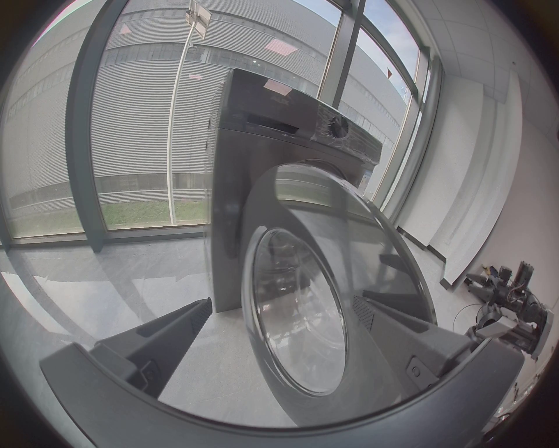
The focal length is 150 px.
> Find the depth of the surface at (205, 292). A rough figure will do.
667 millimetres
> Which is nearer in depth, the surface at (261, 131) or the surface at (170, 112)?
the surface at (261, 131)
> Is the surface at (183, 239) in excess of 380 millimetres from the lens? (Y/N)
Y
> Is the surface at (253, 107) nearer the camera than the surface at (416, 235), or is it the reverse?
the surface at (253, 107)
> what depth is the surface at (170, 209) at
A rough figure will do.
855 millimetres
> Distance, the surface at (170, 209) to the surface at (205, 292)? A rough figure will do.
577 millimetres
> So how far is the surface at (416, 235) from the surface at (253, 107)? A rough figure will do.
2809 millimetres
